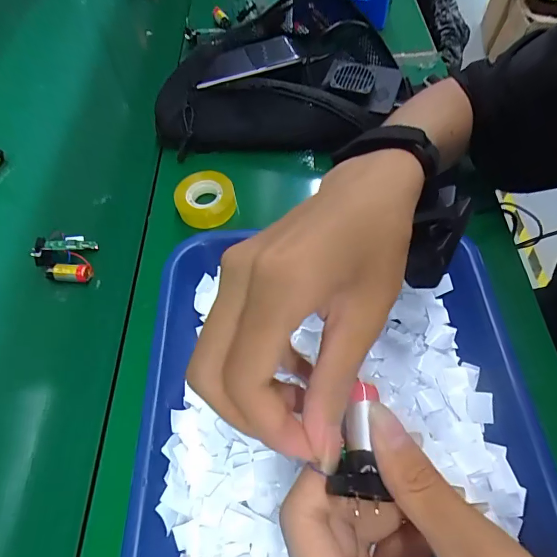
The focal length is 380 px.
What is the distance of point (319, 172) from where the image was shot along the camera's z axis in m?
0.45

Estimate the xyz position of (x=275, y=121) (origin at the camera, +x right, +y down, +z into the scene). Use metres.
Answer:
(-0.004, -0.165, 0.395)

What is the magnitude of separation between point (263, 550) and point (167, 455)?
0.268 feet

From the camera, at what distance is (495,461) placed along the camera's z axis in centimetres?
23.4

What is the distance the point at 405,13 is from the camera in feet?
1.93

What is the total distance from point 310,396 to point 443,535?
0.201 ft

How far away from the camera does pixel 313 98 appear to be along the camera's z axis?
37.0 centimetres

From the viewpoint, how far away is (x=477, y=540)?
11.6 centimetres

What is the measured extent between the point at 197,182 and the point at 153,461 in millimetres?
252

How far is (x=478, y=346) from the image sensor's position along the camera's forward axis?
0.904 ft

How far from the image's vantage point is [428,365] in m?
0.28

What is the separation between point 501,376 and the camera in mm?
260

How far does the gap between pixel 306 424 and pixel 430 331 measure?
177 millimetres

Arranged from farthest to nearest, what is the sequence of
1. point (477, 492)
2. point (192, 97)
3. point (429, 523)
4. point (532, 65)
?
point (192, 97) → point (532, 65) → point (477, 492) → point (429, 523)

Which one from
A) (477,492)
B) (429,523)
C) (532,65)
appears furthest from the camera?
(532,65)

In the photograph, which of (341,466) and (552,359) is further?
(552,359)

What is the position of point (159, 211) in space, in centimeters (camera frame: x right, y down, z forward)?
(-15.9, -9.1, 50.4)

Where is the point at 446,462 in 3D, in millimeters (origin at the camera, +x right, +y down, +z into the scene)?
(108, 118, 241)

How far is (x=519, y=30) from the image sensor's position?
1.62 meters

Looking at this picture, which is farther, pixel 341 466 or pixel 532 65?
pixel 532 65

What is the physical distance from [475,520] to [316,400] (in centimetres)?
6.4

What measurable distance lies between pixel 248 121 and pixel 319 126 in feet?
0.26
